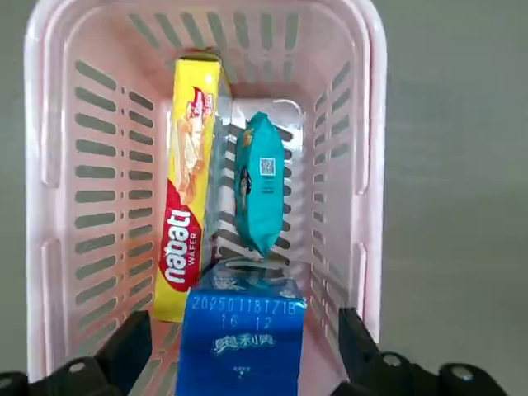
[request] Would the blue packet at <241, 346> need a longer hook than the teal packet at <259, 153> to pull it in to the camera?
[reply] no
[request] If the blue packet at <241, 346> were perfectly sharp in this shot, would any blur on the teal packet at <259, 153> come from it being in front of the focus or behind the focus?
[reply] behind the focus
